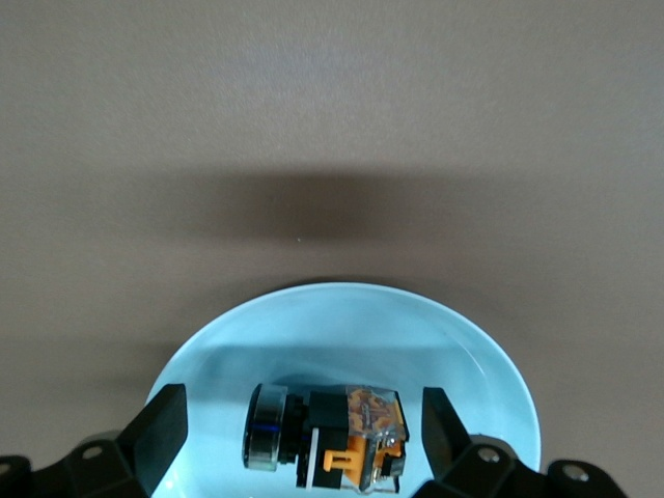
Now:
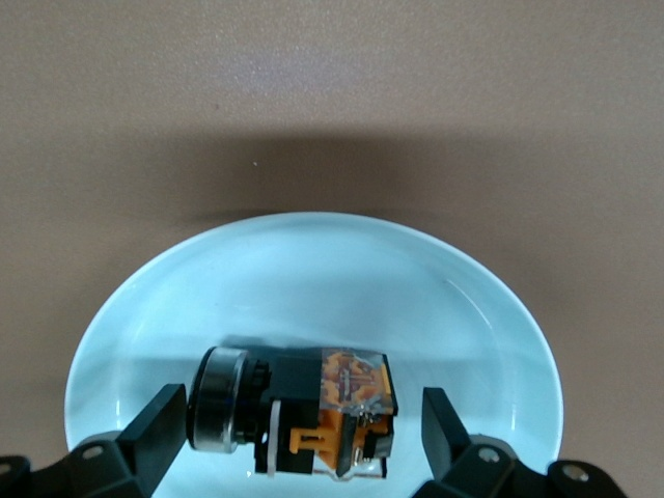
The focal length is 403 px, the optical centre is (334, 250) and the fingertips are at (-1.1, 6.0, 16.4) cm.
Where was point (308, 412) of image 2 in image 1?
[339, 437]
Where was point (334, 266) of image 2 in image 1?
[357, 320]
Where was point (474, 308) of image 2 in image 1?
[468, 355]
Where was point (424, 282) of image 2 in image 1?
[428, 334]
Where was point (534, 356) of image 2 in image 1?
[516, 395]
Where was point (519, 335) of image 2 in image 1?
[504, 378]
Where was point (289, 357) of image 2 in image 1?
[321, 392]
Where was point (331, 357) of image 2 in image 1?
[353, 393]
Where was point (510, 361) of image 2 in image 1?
[497, 398]
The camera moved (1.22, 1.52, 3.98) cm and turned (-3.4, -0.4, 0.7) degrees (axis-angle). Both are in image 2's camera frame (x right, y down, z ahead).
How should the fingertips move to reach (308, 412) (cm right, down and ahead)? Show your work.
Same point in image 1: (339, 437)
Lens distortion: small
With the camera's turn undone = (339, 437) rotated by (3.4, 0.4, -0.7) degrees = (344, 409)
Parallax in x = 344 − 308 = 36 px
Pixels from centre = 344 − 334 = 10 px
Depth = (focal length × move right − pixels from centre × move ahead) / parallax = (403 × 1.22 − 10 × 3.98) / 36 = (491.66 − 39.8) / 36 = 451.86 / 36 = 12.6 cm
Right of the camera = (x − centre x) × depth / focal length = (308 − 334) × 12.6 / 403 = -0.8 cm
Down from the camera = (y − centre y) × depth / focal length = (412 − 250) × 12.6 / 403 = 5.1 cm
Offset = (right, down, depth) − fingertips = (-0.8, 5.1, 12.6) − (-1.1, 6.0, 16.4) = (0.3, -0.9, -3.8) cm
Is that point where the fingertips would close? maybe
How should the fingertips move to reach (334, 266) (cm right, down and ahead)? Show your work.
Same point in image 1: (357, 320)
Lens distortion: small
With the camera's turn undone = (357, 320) rotated by (3.4, 0.4, -0.7) degrees = (360, 295)
Parallax in y = 295 − 266 = 29 px
Pixels from centre = 295 − 250 = 45 px
Depth = (focal length × move down − pixels from centre × move ahead) / parallax = (403 × 1.52 − 45 × 3.98) / 29 = (612.56 − 179.1) / 29 = 433.46 / 29 = 14.9 cm
Right of the camera = (x − centre x) × depth / focal length = (334 − 334) × 14.9 / 403 = 0.0 cm
Down from the camera = (y − centre y) × depth / focal length = (266 − 250) × 14.9 / 403 = 0.6 cm
Offset = (right, down, depth) − fingertips = (0.0, 0.6, 14.9) − (-1.1, 6.0, 16.4) = (1.1, -5.4, -1.5) cm
Is that point where the fingertips would close? no
